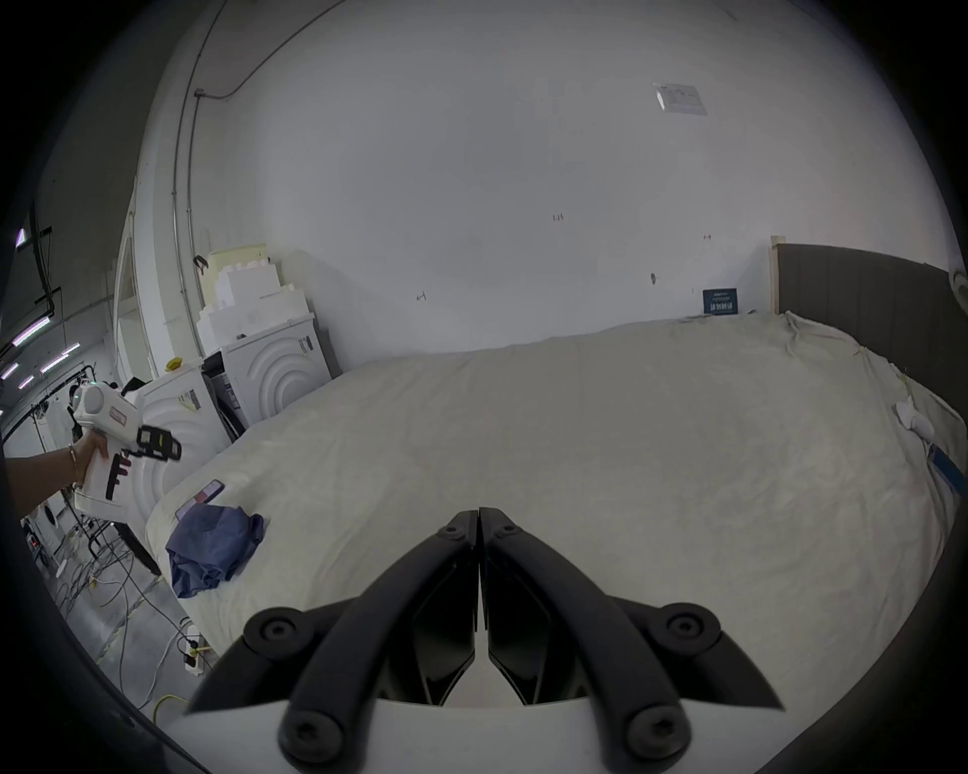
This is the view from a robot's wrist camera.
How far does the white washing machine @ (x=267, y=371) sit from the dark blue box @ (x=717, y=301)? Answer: 190.3 centimetres.
